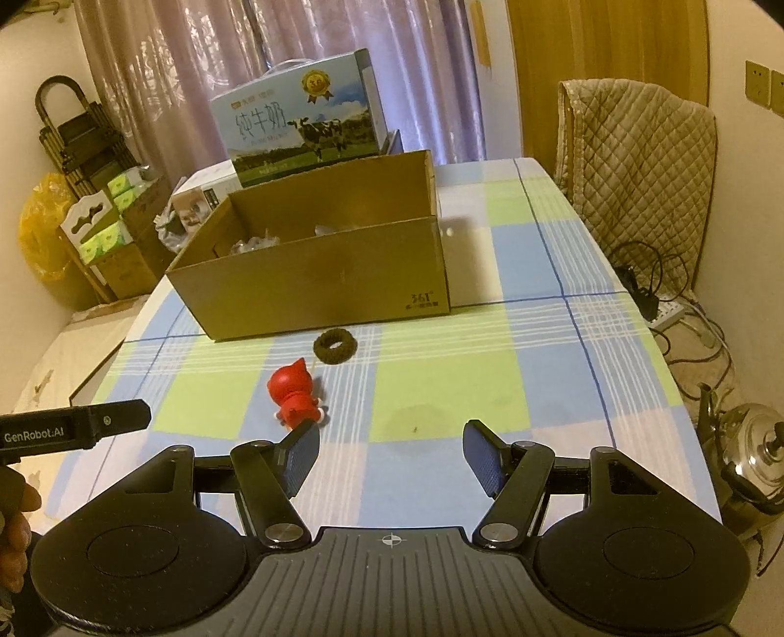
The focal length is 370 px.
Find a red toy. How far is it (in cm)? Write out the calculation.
Pixel: (289, 385)
Endpoints: (275, 403), (313, 389)
Size in pixels = √((313 - 275)² + (403 - 389)²) = 40 px
True size ≈ 4.1 cm
Depth = focal length · true size / size in pixels = 370 · 4.1 / 40 = 37.9 cm
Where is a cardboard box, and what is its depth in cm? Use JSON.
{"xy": [379, 268], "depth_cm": 37.8}
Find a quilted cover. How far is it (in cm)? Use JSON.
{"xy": [635, 160], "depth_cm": 58.6}
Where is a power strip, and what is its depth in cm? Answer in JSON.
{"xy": [671, 310], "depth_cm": 69.1}
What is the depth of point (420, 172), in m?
0.496
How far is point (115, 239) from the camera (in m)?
1.008
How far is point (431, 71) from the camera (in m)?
1.189
